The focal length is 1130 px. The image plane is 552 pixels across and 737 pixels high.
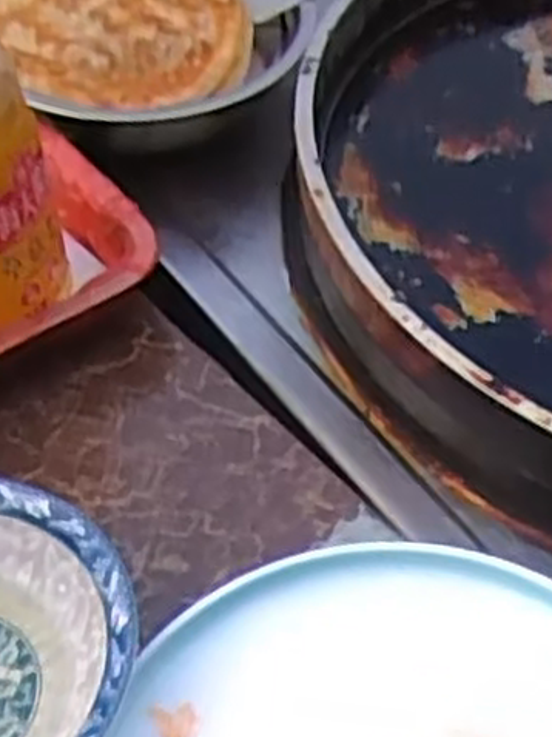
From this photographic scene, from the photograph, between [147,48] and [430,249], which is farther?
[147,48]

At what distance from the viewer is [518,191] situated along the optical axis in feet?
2.323

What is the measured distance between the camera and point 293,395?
64.8cm

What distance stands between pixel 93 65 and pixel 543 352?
34.1 cm

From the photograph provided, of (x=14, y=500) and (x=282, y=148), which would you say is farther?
(x=282, y=148)

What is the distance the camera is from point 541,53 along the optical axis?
79.7cm

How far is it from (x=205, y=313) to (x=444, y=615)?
10.53 inches

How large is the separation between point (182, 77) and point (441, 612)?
15.82 inches

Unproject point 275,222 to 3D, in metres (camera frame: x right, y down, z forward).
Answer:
(0.000, -0.094, 0.740)

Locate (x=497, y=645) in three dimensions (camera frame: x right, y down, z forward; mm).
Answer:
(97, 121, 487)

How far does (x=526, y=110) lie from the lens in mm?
763

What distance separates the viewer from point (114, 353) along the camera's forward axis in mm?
648

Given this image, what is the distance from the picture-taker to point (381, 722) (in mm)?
477

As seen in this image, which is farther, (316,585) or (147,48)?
(147,48)

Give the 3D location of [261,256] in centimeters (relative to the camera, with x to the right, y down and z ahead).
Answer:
(-0.9, -7.1, 72.1)

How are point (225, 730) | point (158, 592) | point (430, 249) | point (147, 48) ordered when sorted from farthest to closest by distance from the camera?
point (147, 48) → point (430, 249) → point (158, 592) → point (225, 730)

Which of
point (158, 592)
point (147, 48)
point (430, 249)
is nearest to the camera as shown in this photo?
point (158, 592)

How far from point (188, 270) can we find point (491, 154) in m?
0.210

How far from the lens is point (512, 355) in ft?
2.020

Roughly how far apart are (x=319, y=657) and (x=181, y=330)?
0.237 meters

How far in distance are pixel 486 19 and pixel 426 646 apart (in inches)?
20.37

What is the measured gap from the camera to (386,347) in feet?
1.927

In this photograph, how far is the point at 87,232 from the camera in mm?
674
